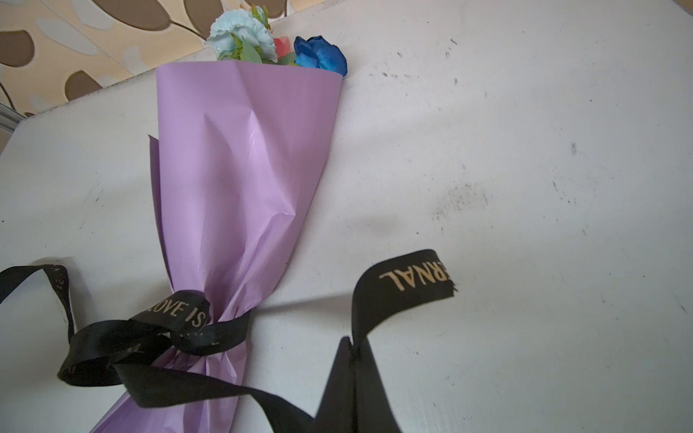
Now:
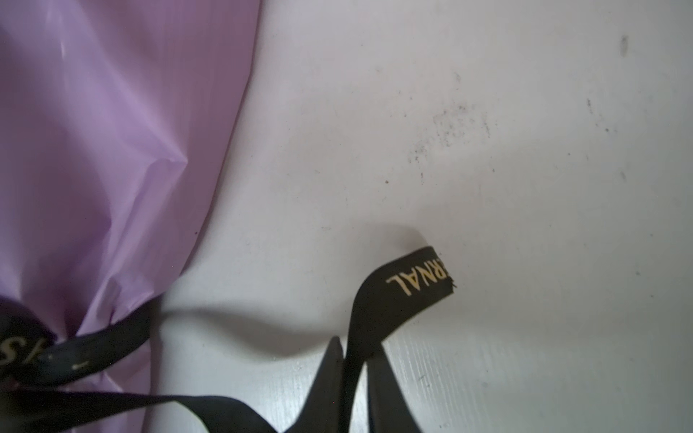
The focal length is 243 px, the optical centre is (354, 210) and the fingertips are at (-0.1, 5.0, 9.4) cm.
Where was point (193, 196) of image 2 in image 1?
[291, 236]
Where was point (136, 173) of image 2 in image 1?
[264, 221]
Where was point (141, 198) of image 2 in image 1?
[265, 236]
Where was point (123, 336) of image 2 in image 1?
[239, 328]
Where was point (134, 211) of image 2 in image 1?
[260, 244]
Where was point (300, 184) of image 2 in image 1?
[356, 233]
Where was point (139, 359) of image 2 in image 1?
[241, 351]
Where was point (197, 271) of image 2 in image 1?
[281, 292]
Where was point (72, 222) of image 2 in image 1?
[230, 248]
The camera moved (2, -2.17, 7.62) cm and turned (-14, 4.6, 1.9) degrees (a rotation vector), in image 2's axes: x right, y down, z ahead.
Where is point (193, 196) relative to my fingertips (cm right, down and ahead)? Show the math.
Match in image 1: (291, 236)
Lens distortion: small
With the camera's turn undone = (291, 236) rotated by (14, -4.6, -1.9) degrees = (269, 179)
Shift in x = 269 - 193 = 76 px
Pixels from centre = 269 - 354 = -85 px
Depth = (focal length × move right - pixels from centre × move ahead) / shift = (243 × 2 - (-85) × 7.62) / 76 = (486 - (-647.7)) / 76 = 1133.7 / 76 = 14.9 cm
Right of the camera = (x - centre x) × depth / focal length = (193 - 354) × 14.9 / 243 = -9.9 cm
Down from the camera = (y - centre y) × depth / focal length = (196 - 210) × 14.9 / 243 = -0.9 cm
From the fingertips = (right, down, depth) - fingertips = (-9.9, -0.9, 14.9) - (-0.1, 5.0, 9.4) = (-9.8, -5.9, 5.5) cm
Between the fingers? no
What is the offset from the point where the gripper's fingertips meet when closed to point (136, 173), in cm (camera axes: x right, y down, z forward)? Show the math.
Match in image 1: (264, 221)
Lens distortion: small
With the camera's turn undone = (264, 221) rotated by (14, -4.6, -1.9) degrees = (239, 164)
Shift in x = 239 - 136 = 103 px
Pixels from centre = 239 - 354 = -115 px
Depth = (focal length × move right - pixels from centre × move ahead) / shift = (243 × 2 - (-115) × 7.62) / 103 = (486 - (-876.3)) / 103 = 1362.3 / 103 = 13.2 cm
Right of the camera = (x - centre x) × depth / focal length = (136 - 354) × 13.2 / 243 = -11.8 cm
Down from the camera = (y - centre y) × depth / focal length = (173 - 210) × 13.2 / 243 = -2.0 cm
From the fingertips = (right, down, depth) - fingertips = (-11.8, -2.0, 13.2) - (-0.1, 5.0, 9.4) = (-11.7, -7.0, 3.8) cm
Between the fingers? no
